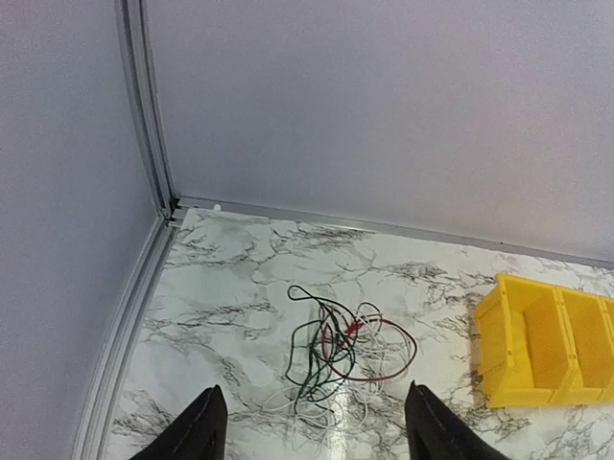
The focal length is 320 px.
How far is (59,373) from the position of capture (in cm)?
27.0

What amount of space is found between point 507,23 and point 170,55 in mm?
434

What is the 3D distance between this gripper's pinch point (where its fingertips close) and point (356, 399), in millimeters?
302

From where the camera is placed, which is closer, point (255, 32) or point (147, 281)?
point (255, 32)

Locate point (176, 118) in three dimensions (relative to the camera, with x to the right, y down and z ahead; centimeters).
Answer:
(-20.5, -17.7, 43.4)

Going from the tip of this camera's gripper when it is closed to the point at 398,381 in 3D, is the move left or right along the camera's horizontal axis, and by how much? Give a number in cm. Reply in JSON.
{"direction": "right", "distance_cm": 10.8}

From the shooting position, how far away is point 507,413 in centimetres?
34.7

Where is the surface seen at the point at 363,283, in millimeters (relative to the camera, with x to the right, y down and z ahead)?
(73, 68, 465)

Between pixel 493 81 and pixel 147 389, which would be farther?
pixel 493 81

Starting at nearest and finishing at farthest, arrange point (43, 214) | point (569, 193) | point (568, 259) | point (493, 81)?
1. point (43, 214)
2. point (493, 81)
3. point (569, 193)
4. point (568, 259)

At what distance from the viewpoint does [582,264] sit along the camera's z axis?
554mm

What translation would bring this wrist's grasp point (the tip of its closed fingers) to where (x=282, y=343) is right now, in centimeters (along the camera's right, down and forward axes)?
(-3.9, 8.1, 29.9)

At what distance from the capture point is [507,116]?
0.382 meters

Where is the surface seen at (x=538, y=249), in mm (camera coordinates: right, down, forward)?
(476, 28, 570)

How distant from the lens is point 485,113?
1.264 ft

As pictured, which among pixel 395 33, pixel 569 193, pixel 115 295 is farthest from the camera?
pixel 569 193

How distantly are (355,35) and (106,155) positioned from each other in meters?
0.345

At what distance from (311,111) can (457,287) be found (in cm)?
34.7

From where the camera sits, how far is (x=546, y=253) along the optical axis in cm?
56.4

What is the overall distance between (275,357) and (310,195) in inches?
10.59

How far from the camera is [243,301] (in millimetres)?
423

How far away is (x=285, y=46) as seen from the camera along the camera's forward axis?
349 mm

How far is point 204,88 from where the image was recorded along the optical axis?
397 millimetres

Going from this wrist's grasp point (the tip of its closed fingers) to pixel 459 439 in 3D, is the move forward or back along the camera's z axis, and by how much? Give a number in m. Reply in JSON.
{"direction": "back", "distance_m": 0.033}

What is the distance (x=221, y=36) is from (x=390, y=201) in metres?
0.362

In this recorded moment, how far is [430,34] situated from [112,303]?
1.807 ft

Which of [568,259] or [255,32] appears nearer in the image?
[255,32]
